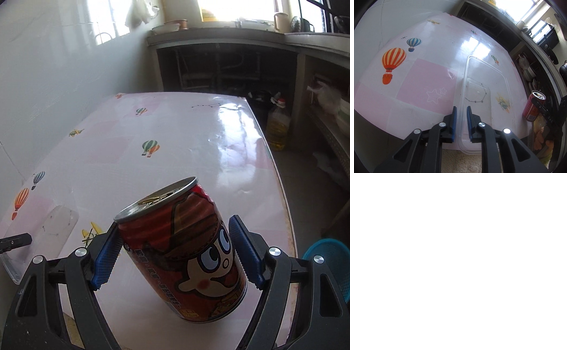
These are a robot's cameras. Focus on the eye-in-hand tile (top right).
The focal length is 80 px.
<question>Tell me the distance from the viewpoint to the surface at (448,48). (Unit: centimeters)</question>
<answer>19.7 centimeters</answer>
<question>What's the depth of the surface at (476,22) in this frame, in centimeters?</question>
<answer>107.5 centimeters</answer>
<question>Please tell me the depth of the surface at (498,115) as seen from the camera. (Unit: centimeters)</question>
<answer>16.7 centimeters</answer>
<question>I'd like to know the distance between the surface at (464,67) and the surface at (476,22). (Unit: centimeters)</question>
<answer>147.0 centimeters</answer>
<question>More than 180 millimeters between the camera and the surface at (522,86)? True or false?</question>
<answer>true</answer>
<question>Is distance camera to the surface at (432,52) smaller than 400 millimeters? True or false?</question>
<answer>true</answer>
